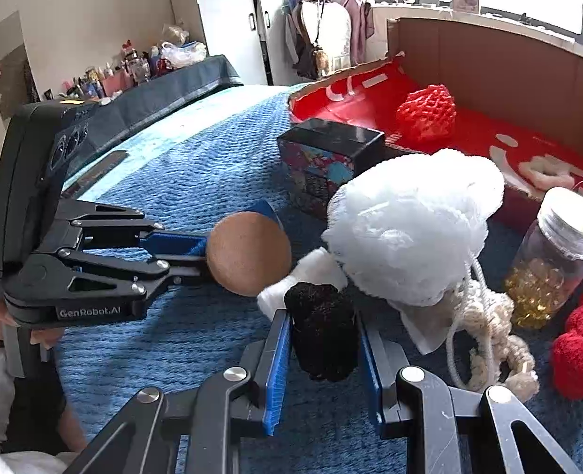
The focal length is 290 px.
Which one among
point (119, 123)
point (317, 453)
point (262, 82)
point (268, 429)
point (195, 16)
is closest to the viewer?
point (268, 429)

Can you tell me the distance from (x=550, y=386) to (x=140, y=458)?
18.6 cm

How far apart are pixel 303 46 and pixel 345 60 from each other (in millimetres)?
370

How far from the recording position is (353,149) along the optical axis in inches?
6.69

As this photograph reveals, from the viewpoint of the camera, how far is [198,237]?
198mm

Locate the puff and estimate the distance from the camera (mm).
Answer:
[248,260], 175 mm

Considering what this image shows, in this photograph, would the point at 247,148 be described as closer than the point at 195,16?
Yes

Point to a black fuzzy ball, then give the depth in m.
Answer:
(323, 340), 0.104 m

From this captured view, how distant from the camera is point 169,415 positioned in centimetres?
6.4

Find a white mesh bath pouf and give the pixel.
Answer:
[412, 237]

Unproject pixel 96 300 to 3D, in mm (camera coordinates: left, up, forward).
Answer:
(93, -29, 112)

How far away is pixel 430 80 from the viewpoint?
370 millimetres

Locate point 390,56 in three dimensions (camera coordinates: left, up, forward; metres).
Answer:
(-0.144, 0.278, 0.362)

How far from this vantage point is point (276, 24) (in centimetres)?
150.7

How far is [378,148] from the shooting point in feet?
0.589

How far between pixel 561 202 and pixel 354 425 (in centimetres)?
15.0

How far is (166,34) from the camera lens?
1320 millimetres

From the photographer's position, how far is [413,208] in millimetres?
106

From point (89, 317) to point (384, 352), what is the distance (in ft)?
0.429
